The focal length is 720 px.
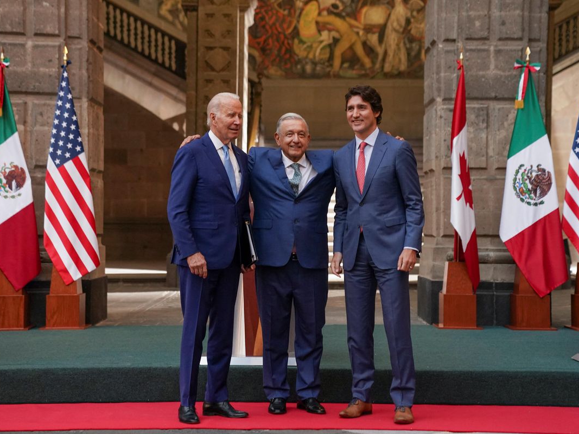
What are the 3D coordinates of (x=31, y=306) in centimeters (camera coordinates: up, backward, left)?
(-80, -649, 231)

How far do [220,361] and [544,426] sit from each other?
1.83 meters

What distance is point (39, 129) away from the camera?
6641mm

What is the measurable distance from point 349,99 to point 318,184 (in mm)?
517

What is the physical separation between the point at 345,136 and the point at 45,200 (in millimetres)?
13170

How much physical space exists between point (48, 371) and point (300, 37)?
15329 mm

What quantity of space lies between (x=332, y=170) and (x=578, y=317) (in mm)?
3427

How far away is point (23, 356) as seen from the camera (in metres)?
5.01

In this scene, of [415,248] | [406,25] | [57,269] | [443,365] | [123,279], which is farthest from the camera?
[406,25]

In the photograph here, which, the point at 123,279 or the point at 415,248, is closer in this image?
the point at 415,248

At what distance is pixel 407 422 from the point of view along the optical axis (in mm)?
3957

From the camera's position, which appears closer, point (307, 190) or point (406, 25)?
point (307, 190)

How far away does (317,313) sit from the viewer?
4.15m

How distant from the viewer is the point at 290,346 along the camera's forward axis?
190 inches

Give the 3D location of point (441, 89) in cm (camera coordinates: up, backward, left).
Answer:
(121, -686, -144)

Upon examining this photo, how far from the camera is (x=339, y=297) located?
947 centimetres

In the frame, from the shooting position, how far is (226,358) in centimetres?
410

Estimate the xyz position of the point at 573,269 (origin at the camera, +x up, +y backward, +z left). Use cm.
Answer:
(-90, -1234, -484)

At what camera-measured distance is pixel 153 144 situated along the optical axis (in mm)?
15705

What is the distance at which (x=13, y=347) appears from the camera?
17.7ft

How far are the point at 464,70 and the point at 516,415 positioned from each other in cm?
359

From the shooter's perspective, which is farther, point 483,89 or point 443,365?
point 483,89

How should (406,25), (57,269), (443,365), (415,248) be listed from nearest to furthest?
1. (415,248)
2. (443,365)
3. (57,269)
4. (406,25)
